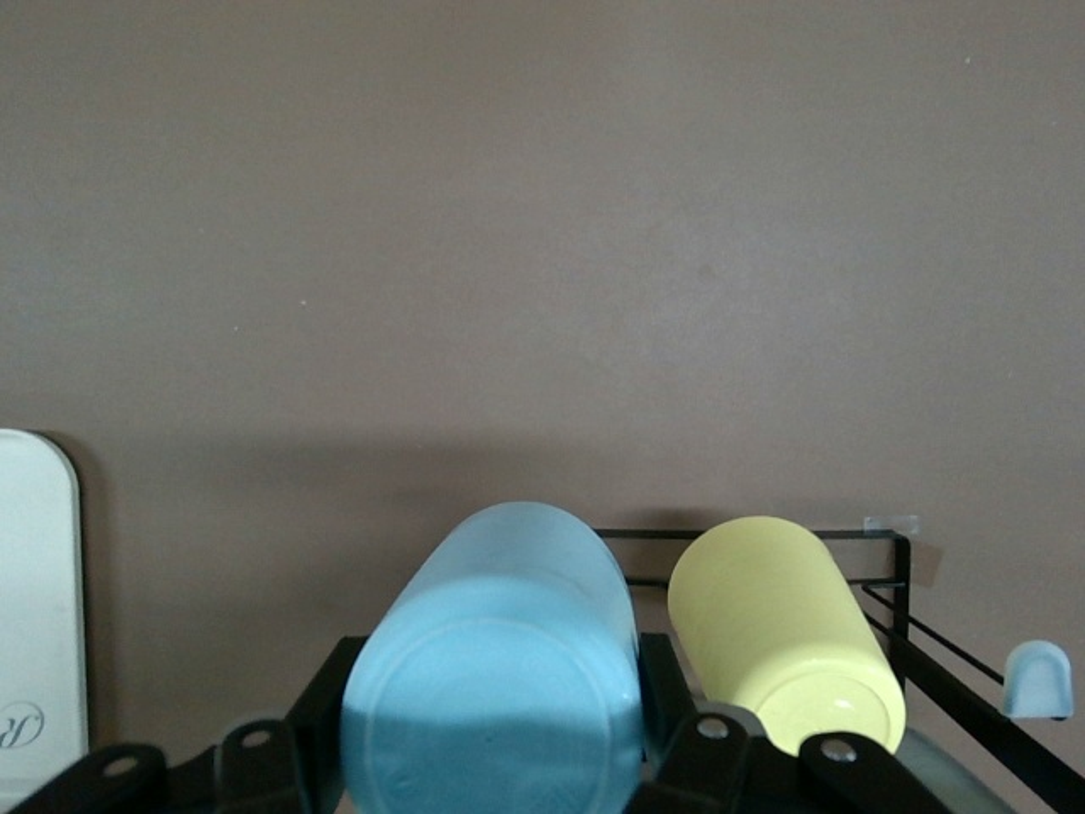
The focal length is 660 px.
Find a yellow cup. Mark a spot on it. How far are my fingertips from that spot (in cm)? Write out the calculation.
Where the fingertips would meet: at (506, 663), depth ≈ 16.4 cm
Yellow cup: at (780, 628), depth ≈ 21.8 cm
Ahead = object depth - fingertip depth = 21.8 - 16.4 = 5.4 cm
Right of the fingertips ≈ 8.8 cm
Down from the fingertips ≈ 0.9 cm
Distance = √(ahead² + right² + down²) = √(5.4² + 8.8² + 0.9²) = 10.4 cm
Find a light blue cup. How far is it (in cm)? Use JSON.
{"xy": [490, 679], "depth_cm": 12.7}
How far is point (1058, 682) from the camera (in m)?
0.293
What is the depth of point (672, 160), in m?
0.353
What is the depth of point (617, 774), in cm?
12.6
